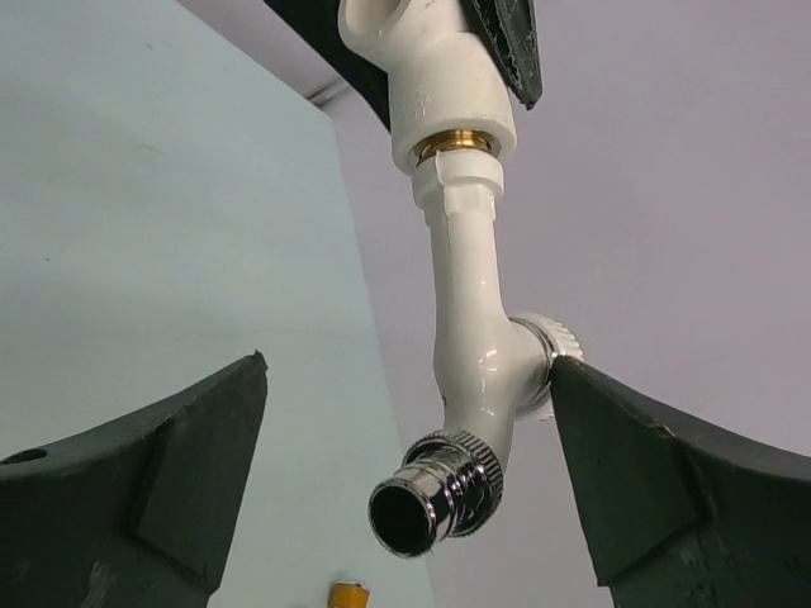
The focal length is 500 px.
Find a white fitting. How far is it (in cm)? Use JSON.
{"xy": [446, 85], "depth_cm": 14.1}
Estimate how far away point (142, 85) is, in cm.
52.2
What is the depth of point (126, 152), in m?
0.476
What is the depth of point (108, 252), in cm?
42.8
